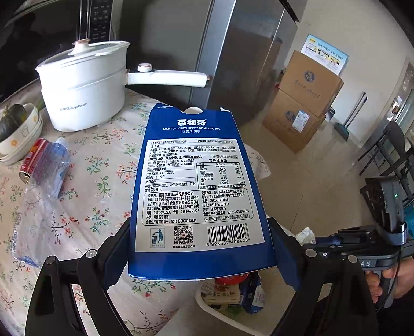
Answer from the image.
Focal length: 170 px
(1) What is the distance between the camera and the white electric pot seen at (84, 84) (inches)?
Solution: The camera is 8.4 in from the white electric pot seen at (84, 84).
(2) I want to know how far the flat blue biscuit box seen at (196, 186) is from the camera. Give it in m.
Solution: Somewhere near 0.114 m.
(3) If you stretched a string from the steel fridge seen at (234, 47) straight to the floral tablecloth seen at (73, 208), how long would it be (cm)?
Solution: About 56.2 cm.
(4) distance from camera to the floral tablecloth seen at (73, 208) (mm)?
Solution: Estimated at 188 mm.
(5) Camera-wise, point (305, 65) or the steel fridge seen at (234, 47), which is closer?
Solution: The steel fridge seen at (234, 47) is nearer.
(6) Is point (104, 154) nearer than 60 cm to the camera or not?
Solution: yep
